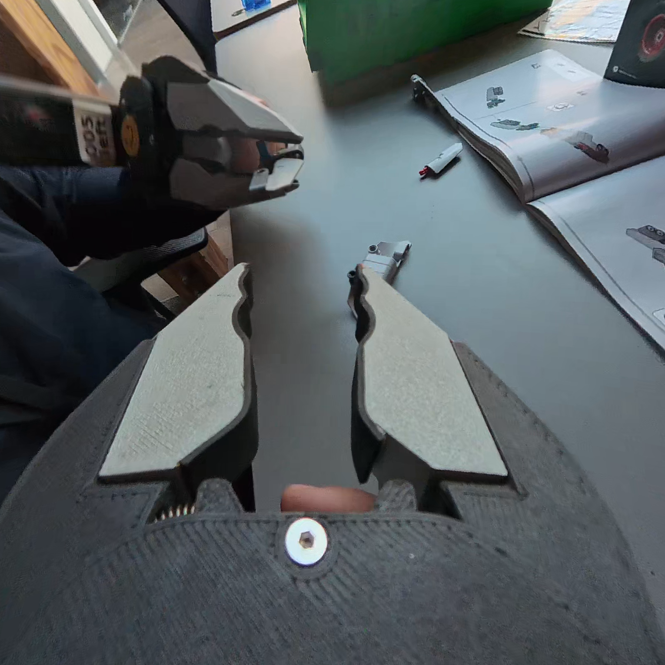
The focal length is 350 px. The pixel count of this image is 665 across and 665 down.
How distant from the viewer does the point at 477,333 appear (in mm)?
228

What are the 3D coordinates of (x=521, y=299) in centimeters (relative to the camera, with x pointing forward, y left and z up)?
(23.2, -11.9, 2.3)

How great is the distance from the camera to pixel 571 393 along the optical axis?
200 millimetres

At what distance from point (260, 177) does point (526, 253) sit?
187 millimetres

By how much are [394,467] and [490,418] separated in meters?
0.02

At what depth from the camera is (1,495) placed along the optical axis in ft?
0.69

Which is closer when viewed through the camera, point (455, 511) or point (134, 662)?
point (134, 662)

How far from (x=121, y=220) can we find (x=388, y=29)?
37.3cm

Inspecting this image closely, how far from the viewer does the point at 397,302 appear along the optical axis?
0.11 metres

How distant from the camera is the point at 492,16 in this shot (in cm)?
39.0

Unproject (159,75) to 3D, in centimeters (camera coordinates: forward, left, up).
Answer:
(19.1, 10.5, 15.7)

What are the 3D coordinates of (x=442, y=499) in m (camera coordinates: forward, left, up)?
(0.066, -0.019, -0.029)

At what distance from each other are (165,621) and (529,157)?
12.47 inches

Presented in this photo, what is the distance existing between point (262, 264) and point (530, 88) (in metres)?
0.30

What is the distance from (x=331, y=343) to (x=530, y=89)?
0.31 meters

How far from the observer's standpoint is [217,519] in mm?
54

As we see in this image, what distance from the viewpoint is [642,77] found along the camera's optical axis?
0.28 meters

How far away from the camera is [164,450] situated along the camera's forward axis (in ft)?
0.22

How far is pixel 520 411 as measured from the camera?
80 millimetres
